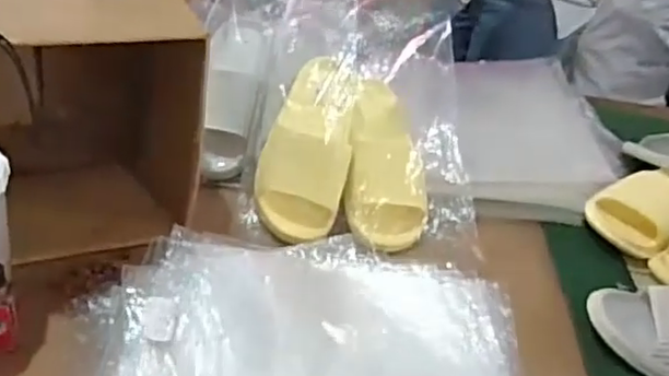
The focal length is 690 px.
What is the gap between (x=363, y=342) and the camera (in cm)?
61.9

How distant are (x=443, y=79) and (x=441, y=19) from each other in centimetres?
9.9

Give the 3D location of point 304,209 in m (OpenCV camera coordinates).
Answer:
(-0.035, 0.025, 0.808)

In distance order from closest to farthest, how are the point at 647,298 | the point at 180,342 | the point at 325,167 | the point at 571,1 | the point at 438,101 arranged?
the point at 180,342 → the point at 647,298 → the point at 325,167 → the point at 438,101 → the point at 571,1

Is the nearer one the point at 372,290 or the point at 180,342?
the point at 180,342

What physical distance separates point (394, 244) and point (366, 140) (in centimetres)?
16.5

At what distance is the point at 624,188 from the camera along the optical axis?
0.895 m

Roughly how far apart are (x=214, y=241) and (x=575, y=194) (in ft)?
1.636

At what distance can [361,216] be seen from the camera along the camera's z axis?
0.805 metres

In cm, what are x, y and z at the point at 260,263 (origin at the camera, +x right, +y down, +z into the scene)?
(-7.1, 7.3, 66.1)

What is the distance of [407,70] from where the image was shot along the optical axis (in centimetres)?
96.2

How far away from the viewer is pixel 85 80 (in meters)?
0.891

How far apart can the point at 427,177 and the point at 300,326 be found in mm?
329

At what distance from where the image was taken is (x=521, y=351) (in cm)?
72.4

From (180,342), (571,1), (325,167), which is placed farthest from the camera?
(571,1)

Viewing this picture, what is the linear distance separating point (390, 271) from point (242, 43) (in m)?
0.407

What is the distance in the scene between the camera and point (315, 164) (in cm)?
80.4

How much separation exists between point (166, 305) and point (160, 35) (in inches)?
10.09

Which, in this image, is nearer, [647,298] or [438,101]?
[647,298]

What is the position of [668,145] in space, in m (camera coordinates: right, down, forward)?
(0.498, -0.063, 1.048)

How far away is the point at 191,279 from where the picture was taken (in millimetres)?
620

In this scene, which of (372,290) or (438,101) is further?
(438,101)

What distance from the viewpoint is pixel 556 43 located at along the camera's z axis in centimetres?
154.6
